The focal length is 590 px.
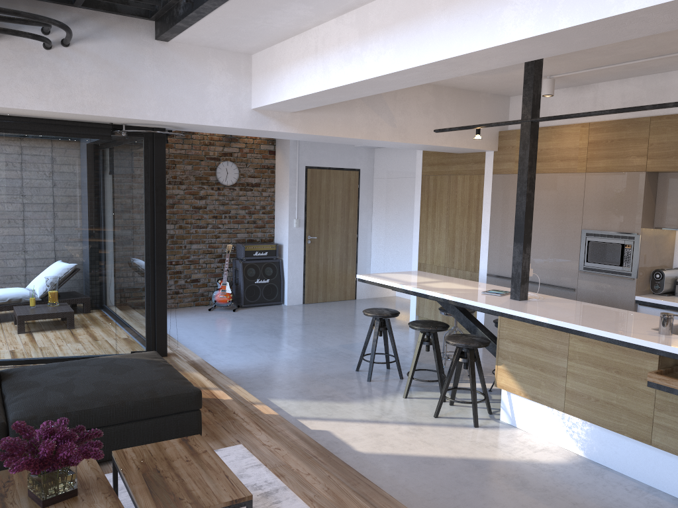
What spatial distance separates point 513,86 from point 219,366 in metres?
4.11

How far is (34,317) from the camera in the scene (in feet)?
16.6

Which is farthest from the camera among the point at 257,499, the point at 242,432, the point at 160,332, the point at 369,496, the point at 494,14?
the point at 160,332

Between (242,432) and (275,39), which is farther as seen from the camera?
(275,39)

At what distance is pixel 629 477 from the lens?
3.69 metres

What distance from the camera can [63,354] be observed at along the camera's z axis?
515 cm

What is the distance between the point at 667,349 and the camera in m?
3.37

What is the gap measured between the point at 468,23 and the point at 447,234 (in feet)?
15.3

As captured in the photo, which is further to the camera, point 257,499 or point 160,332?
point 160,332

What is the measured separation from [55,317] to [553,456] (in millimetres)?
4152

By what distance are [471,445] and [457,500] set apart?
2.59ft

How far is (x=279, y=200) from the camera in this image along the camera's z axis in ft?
29.7

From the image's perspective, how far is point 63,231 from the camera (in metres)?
5.03

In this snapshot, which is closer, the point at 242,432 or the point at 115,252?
the point at 242,432

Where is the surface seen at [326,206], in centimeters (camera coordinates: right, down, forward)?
(-20, -89, 915)

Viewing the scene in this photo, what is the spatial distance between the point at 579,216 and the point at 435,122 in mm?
1730

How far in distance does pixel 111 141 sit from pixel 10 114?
82 cm

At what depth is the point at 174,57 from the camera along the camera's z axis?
4615mm

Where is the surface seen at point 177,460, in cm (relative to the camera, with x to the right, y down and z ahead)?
(-70, 86, 254)

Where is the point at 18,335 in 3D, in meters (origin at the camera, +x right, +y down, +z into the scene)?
(-2.75, 0.62, 5.03)

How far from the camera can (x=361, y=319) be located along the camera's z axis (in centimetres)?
816

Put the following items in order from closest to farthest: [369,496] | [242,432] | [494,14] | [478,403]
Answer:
1. [494,14]
2. [369,496]
3. [242,432]
4. [478,403]

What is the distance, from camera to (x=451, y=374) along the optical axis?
4.57 m
